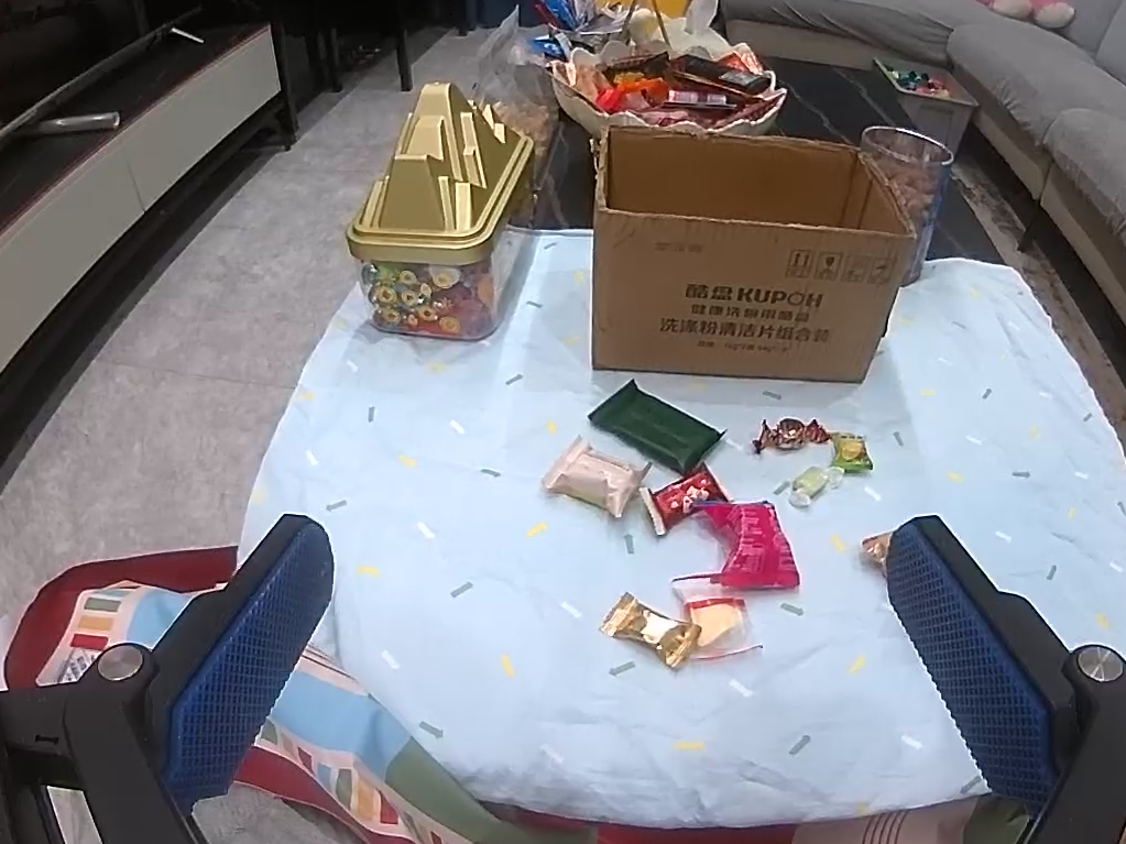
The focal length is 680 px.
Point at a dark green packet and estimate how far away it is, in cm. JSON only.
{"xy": [655, 424], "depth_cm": 50.2}
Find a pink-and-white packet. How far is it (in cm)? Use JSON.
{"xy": [601, 478], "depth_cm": 44.2}
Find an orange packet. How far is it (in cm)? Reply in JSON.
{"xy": [872, 548], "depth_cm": 41.2}
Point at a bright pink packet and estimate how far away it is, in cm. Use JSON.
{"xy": [753, 543], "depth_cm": 40.3}
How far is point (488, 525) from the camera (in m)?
0.438
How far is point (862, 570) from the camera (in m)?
0.415
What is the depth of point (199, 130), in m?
1.355
